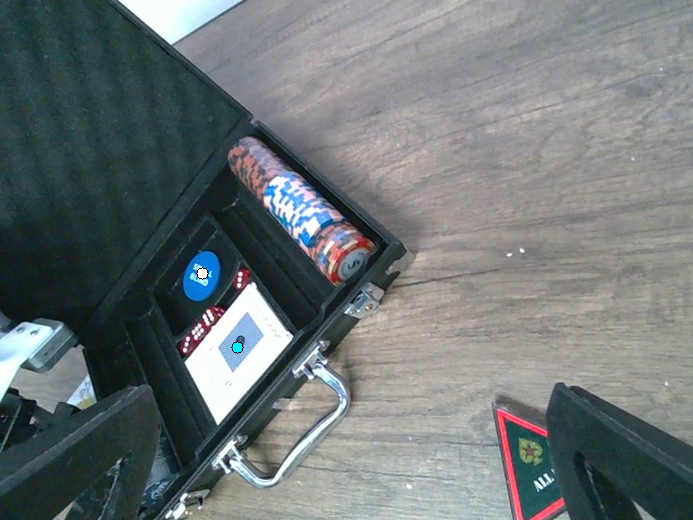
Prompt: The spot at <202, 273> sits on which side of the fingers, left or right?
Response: That's left.

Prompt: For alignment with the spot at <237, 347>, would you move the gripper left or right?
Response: Left, that's it.

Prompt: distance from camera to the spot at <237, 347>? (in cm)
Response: Around 32.4 centimetres.

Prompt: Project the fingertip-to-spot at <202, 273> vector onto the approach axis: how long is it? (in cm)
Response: 28.3 centimetres or so.

